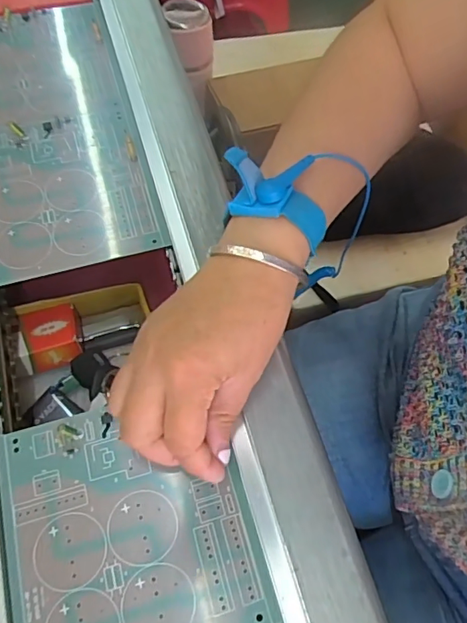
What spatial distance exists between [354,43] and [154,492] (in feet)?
1.000

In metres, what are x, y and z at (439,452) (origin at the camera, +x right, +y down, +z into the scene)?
(0.131, 0.089, 0.316)

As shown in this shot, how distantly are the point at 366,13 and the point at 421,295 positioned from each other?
26.9 centimetres

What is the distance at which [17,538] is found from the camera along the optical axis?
258mm

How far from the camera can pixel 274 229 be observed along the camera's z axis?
266 millimetres

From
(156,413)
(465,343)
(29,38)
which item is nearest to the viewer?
(156,413)

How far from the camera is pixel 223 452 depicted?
26.5 cm

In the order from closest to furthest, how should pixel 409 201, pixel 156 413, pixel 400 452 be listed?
pixel 156 413
pixel 400 452
pixel 409 201

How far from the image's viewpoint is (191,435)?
0.782ft

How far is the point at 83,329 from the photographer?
1.308ft

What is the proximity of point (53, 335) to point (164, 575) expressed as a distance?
185 millimetres

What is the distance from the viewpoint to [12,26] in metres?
0.422

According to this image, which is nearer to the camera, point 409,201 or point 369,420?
point 369,420

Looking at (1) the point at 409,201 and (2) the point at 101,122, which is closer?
(2) the point at 101,122

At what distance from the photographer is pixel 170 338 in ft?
0.793

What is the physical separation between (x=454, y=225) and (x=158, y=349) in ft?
1.566

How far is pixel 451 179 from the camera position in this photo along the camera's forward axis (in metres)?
0.557

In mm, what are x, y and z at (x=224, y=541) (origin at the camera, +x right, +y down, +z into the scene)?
(-5, 119, 261)

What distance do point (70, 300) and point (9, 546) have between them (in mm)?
179

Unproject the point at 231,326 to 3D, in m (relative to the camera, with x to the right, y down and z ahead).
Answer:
(-0.001, 0.007, 0.240)

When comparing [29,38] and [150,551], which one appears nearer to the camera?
[150,551]

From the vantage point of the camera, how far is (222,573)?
254 millimetres

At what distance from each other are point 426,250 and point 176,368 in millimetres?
453
